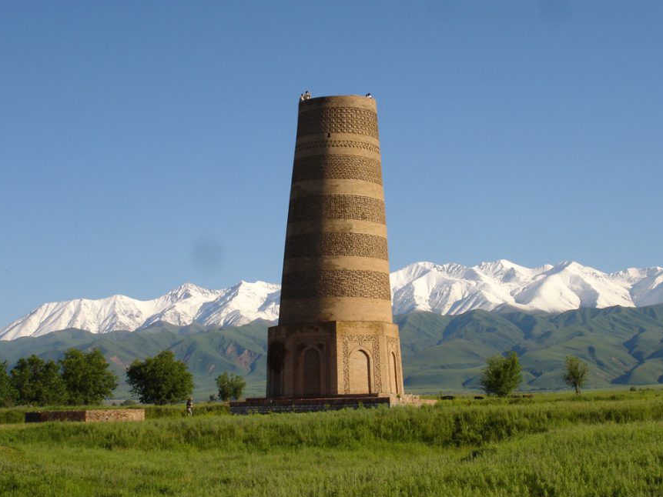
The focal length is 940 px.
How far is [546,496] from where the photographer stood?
21.1 m

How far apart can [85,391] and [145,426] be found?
47.2m

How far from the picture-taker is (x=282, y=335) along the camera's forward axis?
140 feet

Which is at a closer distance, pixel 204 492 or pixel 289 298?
pixel 204 492

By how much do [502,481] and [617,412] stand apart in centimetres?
1323

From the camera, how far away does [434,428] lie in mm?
33588

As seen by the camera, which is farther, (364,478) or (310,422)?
(310,422)

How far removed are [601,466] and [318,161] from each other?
24.2m

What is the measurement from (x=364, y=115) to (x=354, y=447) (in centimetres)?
1848

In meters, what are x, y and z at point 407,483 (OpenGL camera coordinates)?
(1.84, -5.68, -22.79)

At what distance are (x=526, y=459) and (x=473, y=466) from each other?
1.49m

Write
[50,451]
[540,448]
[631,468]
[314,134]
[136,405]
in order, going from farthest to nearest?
[136,405] > [314,134] > [50,451] > [540,448] > [631,468]

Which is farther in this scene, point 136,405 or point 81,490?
point 136,405

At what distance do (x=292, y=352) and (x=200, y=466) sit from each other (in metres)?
13.9

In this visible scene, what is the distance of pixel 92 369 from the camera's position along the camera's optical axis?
261 ft

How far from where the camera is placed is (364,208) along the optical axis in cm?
4369

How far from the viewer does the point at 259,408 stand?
134 ft

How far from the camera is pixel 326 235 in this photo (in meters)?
43.0

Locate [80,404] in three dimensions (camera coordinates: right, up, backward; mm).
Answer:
(-20600, -12798, -78048)

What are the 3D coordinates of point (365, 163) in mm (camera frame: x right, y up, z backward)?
(1599, 4014, -44522)

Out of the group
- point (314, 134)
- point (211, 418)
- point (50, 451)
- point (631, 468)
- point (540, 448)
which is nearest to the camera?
point (631, 468)

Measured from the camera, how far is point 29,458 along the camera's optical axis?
2887 cm

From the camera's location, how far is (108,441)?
33507mm
